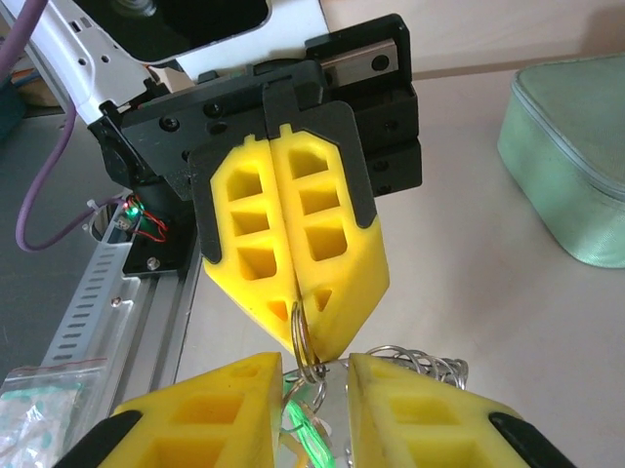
<question>Identify whether the mint green case seen at (561, 145) is left or right of the gripper in the image. Use a full sentence.</question>
<answer>The mint green case seen at (561, 145) is positioned to the gripper's right.</answer>
<question>find the forward offset of the mint green case seen at (561, 145) from the fingertips along the gripper's axis
Use a full sentence.</question>
<answer>Along the tool axis, the mint green case seen at (561, 145) sits beyond the tool tip by 271 millimetres.</answer>
